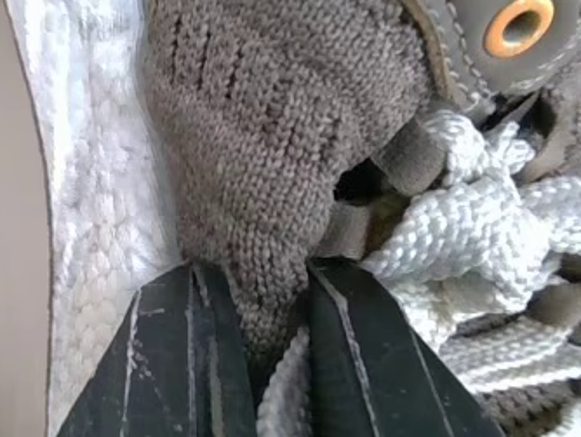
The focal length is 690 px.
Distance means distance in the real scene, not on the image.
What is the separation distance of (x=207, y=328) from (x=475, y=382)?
2.03 inches

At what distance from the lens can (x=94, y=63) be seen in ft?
0.34

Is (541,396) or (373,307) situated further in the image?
(541,396)

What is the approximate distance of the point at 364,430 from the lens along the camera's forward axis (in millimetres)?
64

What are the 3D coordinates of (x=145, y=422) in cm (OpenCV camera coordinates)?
(-1.3, 1.8, 6.1)

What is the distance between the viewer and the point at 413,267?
0.10 m

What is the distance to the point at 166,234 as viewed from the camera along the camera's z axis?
0.313ft

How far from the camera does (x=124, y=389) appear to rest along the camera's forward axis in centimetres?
6.4

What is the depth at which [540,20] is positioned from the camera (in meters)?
0.09

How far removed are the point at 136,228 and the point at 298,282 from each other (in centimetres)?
2.6

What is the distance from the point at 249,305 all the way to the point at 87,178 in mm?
36

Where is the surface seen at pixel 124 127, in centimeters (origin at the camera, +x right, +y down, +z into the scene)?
(-2.5, -1.4, 10.1)

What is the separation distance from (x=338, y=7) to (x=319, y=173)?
0.72 inches

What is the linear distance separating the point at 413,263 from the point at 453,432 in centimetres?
3.3

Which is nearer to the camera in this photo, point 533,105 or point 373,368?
point 373,368

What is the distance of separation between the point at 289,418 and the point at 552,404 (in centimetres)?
5.8

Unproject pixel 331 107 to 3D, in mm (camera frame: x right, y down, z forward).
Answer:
(4, -13, 81)

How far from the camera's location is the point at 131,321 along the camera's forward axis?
0.07 metres

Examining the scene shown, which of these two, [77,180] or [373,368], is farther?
[77,180]

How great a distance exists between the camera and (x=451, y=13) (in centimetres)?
8.2

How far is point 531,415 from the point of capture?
0.374 feet
